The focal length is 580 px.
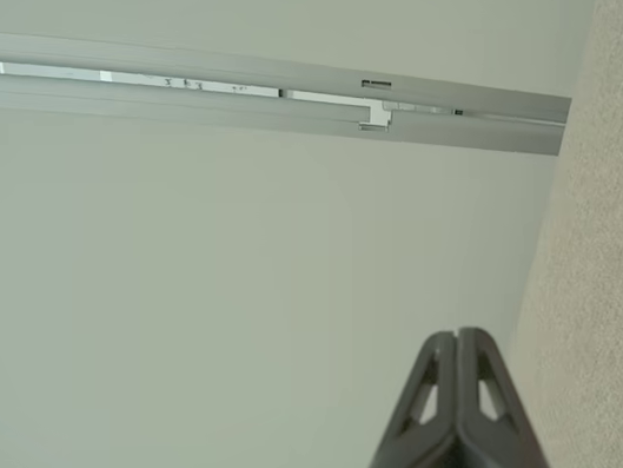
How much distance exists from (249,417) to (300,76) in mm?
483

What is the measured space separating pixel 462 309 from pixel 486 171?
19.7 cm

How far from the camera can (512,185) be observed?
2.268 feet

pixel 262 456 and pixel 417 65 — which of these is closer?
pixel 417 65

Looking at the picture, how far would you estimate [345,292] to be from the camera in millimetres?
766

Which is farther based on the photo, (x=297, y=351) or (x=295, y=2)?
(x=297, y=351)

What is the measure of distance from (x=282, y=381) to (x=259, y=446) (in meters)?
0.126

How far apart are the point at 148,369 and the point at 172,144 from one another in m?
0.315

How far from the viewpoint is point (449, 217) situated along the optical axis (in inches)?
28.09

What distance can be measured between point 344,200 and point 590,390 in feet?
1.577

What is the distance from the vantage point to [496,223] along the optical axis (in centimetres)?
71.4

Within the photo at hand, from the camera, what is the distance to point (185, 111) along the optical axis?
0.691 metres

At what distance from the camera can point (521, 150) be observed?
26.44 inches

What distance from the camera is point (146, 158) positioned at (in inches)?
28.28

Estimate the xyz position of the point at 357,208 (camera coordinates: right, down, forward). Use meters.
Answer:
(0.056, -0.030, 0.717)

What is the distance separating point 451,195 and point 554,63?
0.189 metres

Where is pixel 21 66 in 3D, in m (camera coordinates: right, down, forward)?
(-0.295, -0.170, 0.691)

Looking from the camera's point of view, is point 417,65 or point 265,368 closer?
point 417,65

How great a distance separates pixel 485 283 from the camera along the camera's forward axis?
75.0 centimetres

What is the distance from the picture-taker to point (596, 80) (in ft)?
1.008

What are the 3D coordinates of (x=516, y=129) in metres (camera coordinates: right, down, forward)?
(0.236, -0.123, 0.661)
